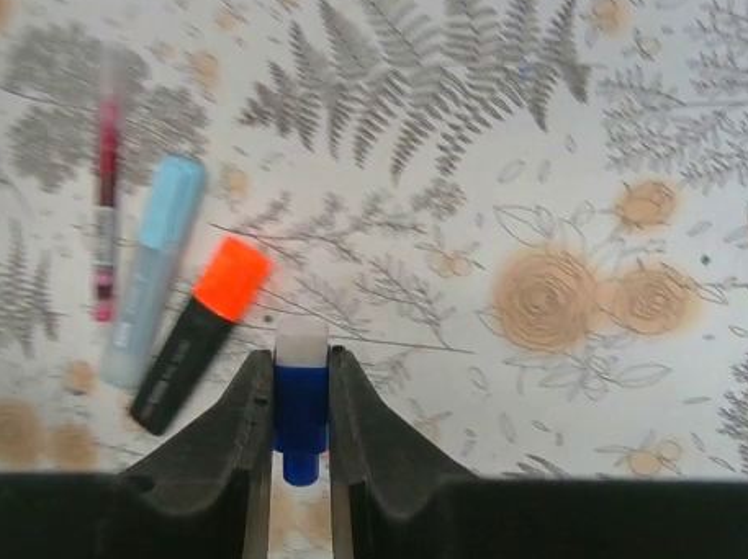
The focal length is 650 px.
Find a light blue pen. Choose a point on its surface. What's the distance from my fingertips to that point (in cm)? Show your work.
Where the fingertips would meet: pixel (303, 366), depth ≈ 14.9 cm
Light blue pen: pixel (180, 178), depth ≈ 30.4 cm
Forward = object depth − fingertip depth = 30.4 − 14.9 = 15.5 cm
Right of the fingertips ≈ -6.0 cm
Down from the fingertips ≈ -6.9 cm
Distance = √(forward² + right² + down²) = √(15.5² + (-6.0)² + (-6.9)²) = 18.0 cm
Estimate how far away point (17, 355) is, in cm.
35.4
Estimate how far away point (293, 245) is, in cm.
30.6
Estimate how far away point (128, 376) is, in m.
0.32
